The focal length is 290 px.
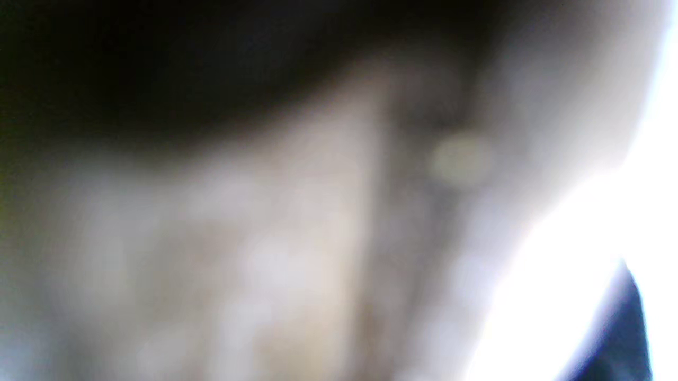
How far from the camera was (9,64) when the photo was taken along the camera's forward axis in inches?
2.17
